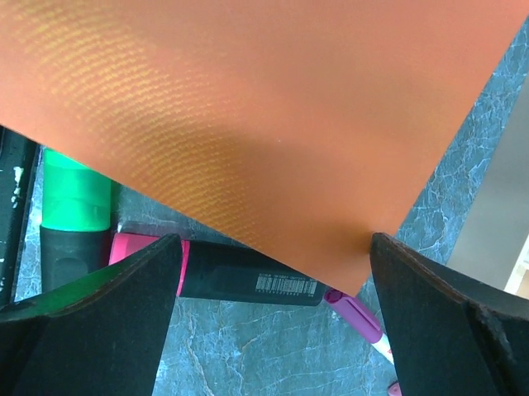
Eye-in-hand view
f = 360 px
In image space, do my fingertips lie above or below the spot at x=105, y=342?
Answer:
Above
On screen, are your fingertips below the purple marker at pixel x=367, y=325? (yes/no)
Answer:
No
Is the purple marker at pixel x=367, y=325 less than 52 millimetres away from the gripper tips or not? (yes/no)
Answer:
No
